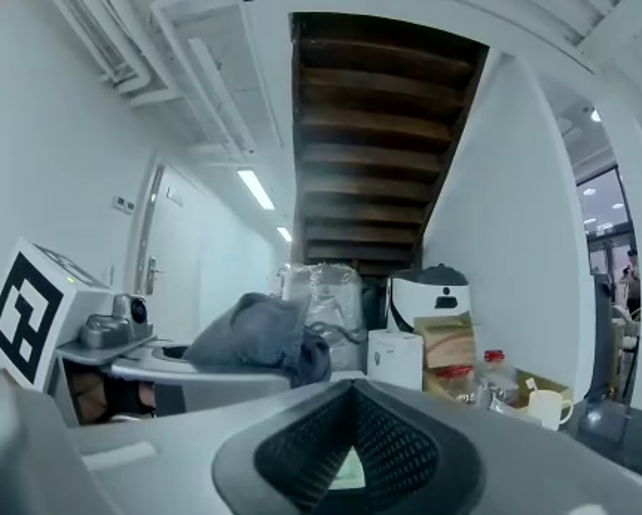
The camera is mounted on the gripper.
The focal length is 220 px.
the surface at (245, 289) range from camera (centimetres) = 398
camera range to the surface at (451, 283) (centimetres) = 124
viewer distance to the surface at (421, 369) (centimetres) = 92
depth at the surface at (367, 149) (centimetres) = 165
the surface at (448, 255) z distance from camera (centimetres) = 168
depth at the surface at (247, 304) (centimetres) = 16
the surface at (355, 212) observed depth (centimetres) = 204
